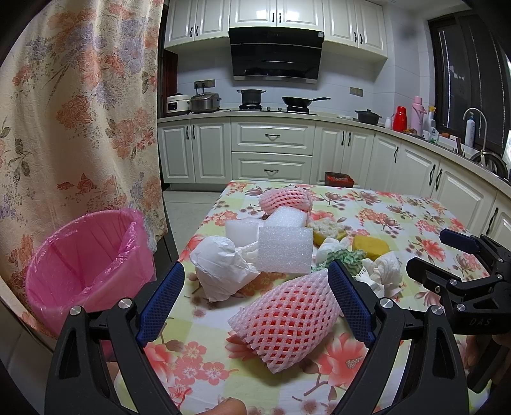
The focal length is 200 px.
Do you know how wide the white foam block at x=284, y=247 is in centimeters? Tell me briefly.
Somewhere near 6.0 cm.
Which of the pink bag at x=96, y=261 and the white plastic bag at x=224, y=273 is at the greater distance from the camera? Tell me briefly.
The pink bag is the farther one.
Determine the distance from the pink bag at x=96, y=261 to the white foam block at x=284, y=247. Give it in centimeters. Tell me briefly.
Somewhere around 38.2 cm.
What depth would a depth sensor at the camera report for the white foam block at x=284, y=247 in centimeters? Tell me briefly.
Around 21.3 cm.
